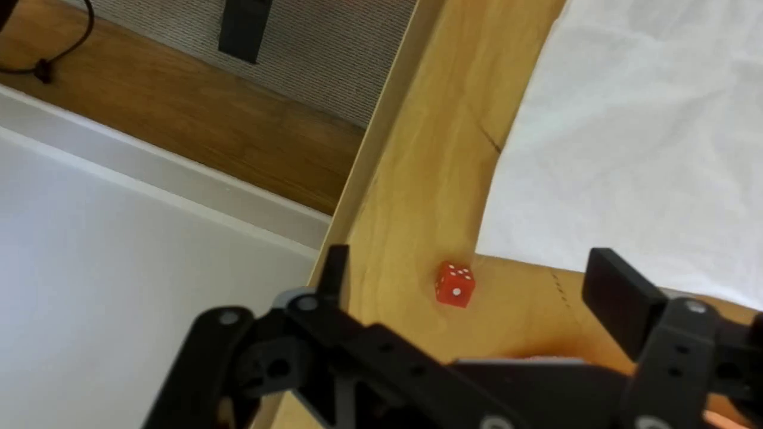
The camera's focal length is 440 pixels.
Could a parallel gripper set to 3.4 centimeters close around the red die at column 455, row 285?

yes

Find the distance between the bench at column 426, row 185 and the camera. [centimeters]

20.6

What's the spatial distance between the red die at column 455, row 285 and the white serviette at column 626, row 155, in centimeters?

9.7

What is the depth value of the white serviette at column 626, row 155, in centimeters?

19.7

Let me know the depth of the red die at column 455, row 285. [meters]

0.210

